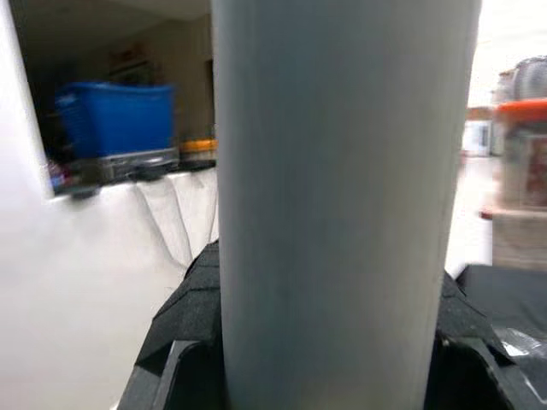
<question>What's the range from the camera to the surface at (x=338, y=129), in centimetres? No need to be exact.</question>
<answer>Roughly 5cm from the viewpoint.</answer>
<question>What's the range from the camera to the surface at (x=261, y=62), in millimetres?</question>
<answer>It's 52mm away.</answer>
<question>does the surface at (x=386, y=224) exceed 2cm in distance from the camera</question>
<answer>Yes</answer>
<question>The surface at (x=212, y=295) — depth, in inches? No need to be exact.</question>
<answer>I'd say 3in.</answer>
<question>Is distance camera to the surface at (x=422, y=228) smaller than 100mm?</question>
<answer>Yes</answer>
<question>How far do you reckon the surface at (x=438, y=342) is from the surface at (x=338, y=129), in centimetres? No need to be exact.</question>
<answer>The distance is about 4cm.</answer>
